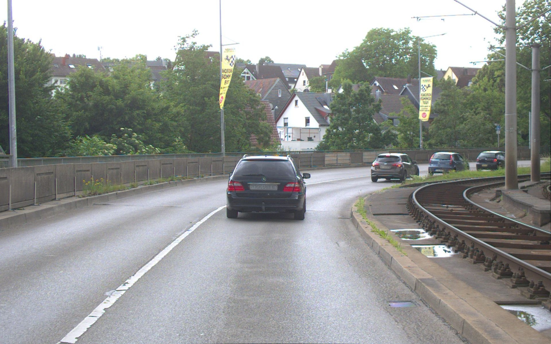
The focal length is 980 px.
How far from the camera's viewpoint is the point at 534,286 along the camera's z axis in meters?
10.2

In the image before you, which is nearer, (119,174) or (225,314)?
(225,314)

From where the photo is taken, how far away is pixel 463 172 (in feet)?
174

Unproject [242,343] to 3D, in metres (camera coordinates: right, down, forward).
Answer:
(-0.25, 1.41, 8.00)

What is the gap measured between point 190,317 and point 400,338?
2.03 m

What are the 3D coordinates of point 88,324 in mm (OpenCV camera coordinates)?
(-1647, 1378, 8732)

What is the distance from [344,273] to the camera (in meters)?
12.9

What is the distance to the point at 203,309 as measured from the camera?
9.70 m

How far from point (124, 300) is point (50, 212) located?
11.5 m

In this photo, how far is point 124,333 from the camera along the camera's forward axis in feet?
27.4

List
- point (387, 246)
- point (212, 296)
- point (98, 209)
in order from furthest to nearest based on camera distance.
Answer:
point (98, 209), point (387, 246), point (212, 296)

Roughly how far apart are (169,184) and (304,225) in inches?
658

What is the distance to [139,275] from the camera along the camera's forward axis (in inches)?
481

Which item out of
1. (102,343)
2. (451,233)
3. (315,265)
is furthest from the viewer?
(451,233)

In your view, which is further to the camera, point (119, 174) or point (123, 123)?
point (123, 123)

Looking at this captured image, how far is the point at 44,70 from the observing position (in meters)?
48.9

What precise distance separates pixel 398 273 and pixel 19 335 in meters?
5.92

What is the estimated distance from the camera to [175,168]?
40393 millimetres

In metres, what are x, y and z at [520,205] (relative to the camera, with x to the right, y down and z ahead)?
(6.68, 1.00, 26.62)

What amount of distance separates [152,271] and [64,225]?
24.5 ft

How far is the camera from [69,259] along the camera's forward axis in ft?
45.4

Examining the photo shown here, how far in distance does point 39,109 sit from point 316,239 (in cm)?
3294

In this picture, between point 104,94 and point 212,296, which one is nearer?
point 212,296
